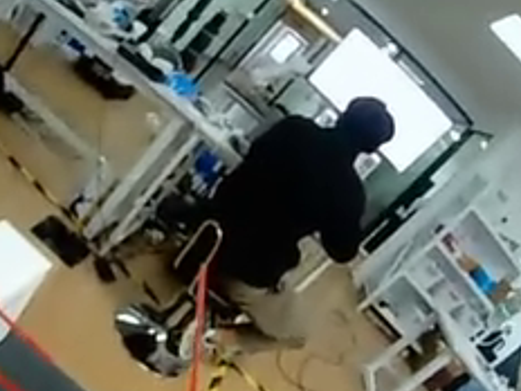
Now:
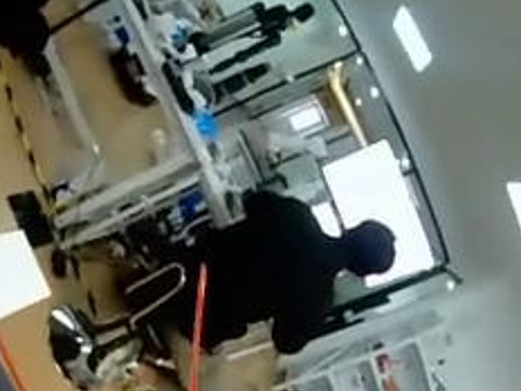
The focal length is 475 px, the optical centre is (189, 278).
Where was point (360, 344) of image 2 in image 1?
[422, 234]
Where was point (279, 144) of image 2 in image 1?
[264, 77]
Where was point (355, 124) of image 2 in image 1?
[331, 32]
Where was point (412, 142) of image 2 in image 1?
[389, 26]
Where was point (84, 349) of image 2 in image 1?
[159, 338]
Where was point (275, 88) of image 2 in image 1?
[240, 31]
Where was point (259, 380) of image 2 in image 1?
[342, 305]
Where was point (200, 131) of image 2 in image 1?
[179, 93]
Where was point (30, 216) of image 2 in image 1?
[59, 239]
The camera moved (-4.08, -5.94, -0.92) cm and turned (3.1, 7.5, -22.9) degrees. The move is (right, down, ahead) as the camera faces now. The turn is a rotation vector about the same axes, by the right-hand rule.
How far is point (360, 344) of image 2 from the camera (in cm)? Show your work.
Same point in image 1: (422, 234)
Lens distortion: too large to triangulate
Depth by eye ≈ 455.4 cm
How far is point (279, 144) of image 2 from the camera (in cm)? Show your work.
Same point in image 1: (264, 77)
Lens distortion: too large to triangulate
Depth by eye ≈ 329.6 cm
